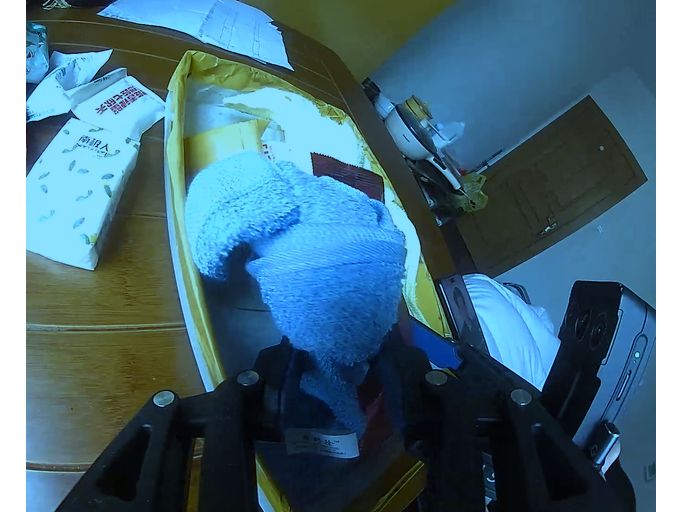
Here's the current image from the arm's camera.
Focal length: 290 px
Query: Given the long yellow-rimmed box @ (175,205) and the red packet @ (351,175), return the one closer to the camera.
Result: long yellow-rimmed box
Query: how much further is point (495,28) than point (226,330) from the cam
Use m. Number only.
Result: 0.939
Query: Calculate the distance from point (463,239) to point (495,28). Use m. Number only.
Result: 2.044
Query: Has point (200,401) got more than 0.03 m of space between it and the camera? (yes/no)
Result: Yes
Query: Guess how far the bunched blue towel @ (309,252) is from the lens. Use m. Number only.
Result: 0.084
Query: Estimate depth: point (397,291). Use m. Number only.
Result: 0.095
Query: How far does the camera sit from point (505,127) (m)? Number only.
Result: 1.988
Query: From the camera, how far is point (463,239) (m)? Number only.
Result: 2.738
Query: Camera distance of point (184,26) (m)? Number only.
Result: 0.229
